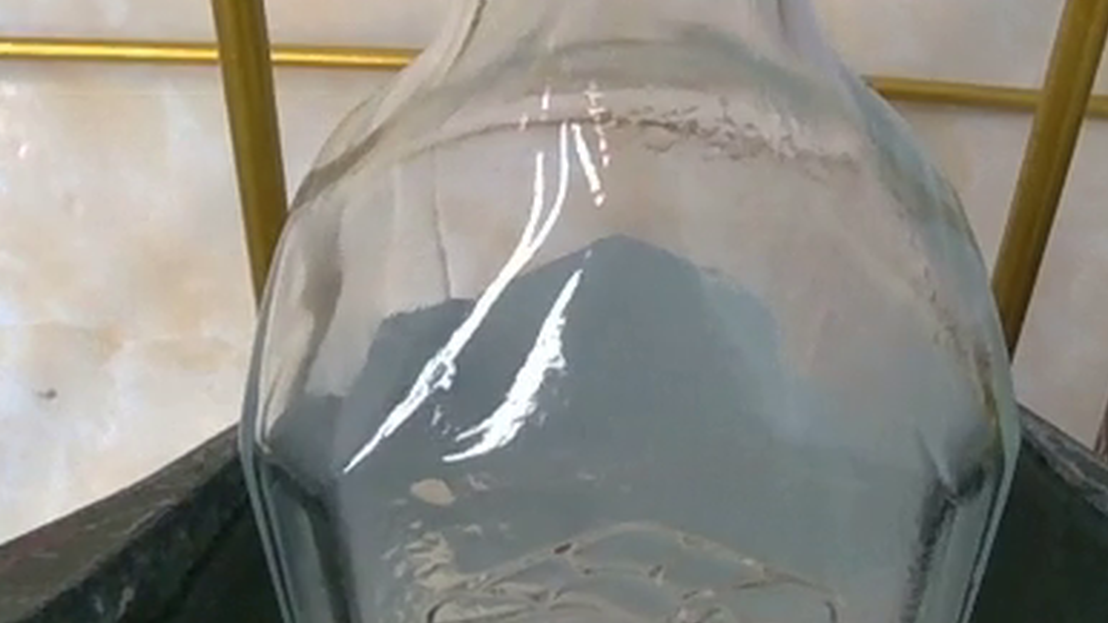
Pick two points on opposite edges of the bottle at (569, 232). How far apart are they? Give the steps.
Physical span ≈ 6.1 cm
Opposite edges: (285, 232), (968, 232)
Span in pixels = 968 − 285 = 683 px
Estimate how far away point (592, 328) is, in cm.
9.5
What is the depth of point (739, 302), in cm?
9.7
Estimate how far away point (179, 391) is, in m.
0.27
